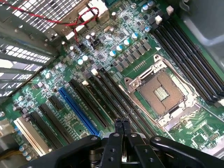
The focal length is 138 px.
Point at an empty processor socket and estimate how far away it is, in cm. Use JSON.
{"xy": [162, 92], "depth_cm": 20.8}
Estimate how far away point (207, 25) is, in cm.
17.7
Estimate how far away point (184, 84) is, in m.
0.206
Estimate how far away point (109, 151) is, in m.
0.084
